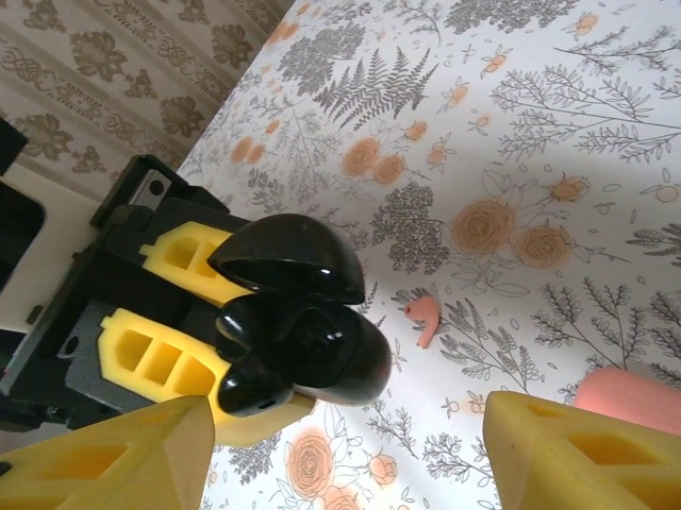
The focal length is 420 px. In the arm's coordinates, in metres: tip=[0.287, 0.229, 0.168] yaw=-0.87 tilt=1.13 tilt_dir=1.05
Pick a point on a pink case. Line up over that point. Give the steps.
Pink case: pixel (611, 392)
Spot straight below the gripper: (348, 412)
Offset right in the picture ≈ 0.043 m
Offset up in the picture ≈ 0.023 m
Picture right, in the arm's axes = (cos(yaw), sin(yaw)) = (cos(-0.87), sin(-0.87)) = (0.645, -0.764)
Picture up, in the arm's axes = (-sin(yaw), cos(yaw)) = (0.764, 0.645)
Move = offset right × picture right + offset up × picture up = 0.043 × (0.645, -0.764) + 0.023 × (0.764, 0.645) = (0.045, -0.018) m
Target = tip + move = (0.287, 0.229) + (0.045, -0.018) = (0.332, 0.211) m
Length of the move = √(0.045² + (-0.018)²) = 0.048 m
Lined up before the move (within 0.02 m)? 0.048 ≥ 0.02, so no
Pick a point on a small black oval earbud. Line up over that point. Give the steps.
Small black oval earbud: pixel (251, 388)
Spot straight below the gripper: (348, 412)
Offset right in the picture ≈ -0.010 m
Offset up in the picture ≈ 0.002 m
Picture right, in the arm's axes = (cos(yaw), sin(yaw)) = (cos(-0.87), sin(-0.87)) = (0.645, -0.764)
Picture up, in the arm's axes = (-sin(yaw), cos(yaw)) = (0.764, 0.645)
Move = offset right × picture right + offset up × picture up = -0.010 × (0.645, -0.764) + 0.002 × (0.764, 0.645) = (-0.005, 0.009) m
Target = tip + move = (0.287, 0.229) + (-0.005, 0.009) = (0.282, 0.238) m
Length of the move = √((-0.005)² + 0.009²) = 0.010 m
Lined up before the move (within 0.02 m)? 0.010 < 0.02, so yes
